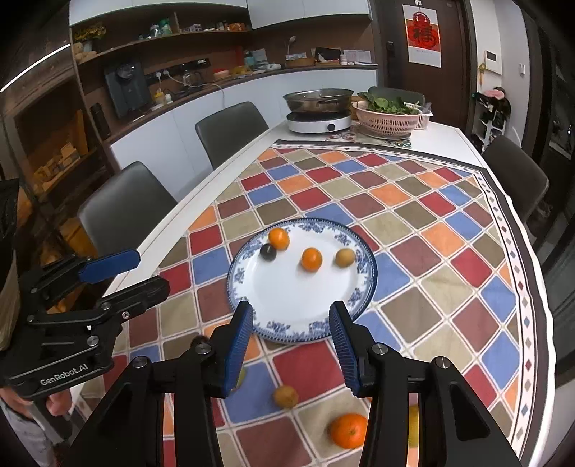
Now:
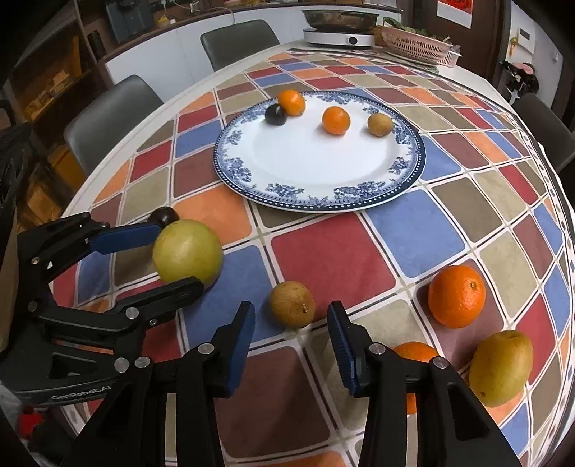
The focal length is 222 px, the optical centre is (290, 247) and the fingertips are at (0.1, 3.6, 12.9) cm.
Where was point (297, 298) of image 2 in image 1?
[289, 395]
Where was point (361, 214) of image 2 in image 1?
[327, 340]
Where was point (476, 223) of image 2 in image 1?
[414, 328]
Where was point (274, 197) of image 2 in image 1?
[271, 333]
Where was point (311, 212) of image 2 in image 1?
[294, 344]
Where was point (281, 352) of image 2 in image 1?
[281, 419]
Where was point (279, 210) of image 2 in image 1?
[275, 343]
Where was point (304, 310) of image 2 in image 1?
[292, 401]
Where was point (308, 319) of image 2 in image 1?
[295, 403]
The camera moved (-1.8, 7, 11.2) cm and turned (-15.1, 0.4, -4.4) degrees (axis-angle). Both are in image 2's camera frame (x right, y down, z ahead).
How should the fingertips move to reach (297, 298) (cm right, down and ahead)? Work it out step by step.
Match in image 1: (289, 395)
Lens distortion: too large to triangulate
Estimated depth: about 11.6 cm
Right of the camera = (x - centre x) * depth / focal length = (297 - 290) * 11.6 / 222 = 0.4 cm
Down from the camera = (y - centre y) * depth / focal length = (298 - 247) * 11.6 / 222 = 2.7 cm
Offset = (right, down, depth) - fingertips = (0.4, 2.7, 11.6) - (0.1, 3.6, 12.9) = (0.3, -0.9, -1.3) cm
Between the fingers? maybe
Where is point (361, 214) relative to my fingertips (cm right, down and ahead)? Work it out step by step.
Match in image 1: (327, 340)
Lens distortion: too large to triangulate
Estimated depth: about 16.4 cm
Right of the camera: about 5.5 cm
Down from the camera: about -2.6 cm
Offset = (right, down, depth) - fingertips = (5.5, -2.6, 16.4) - (0.1, 3.6, 12.9) = (5.4, -6.2, 3.5) cm
Between the fingers? no
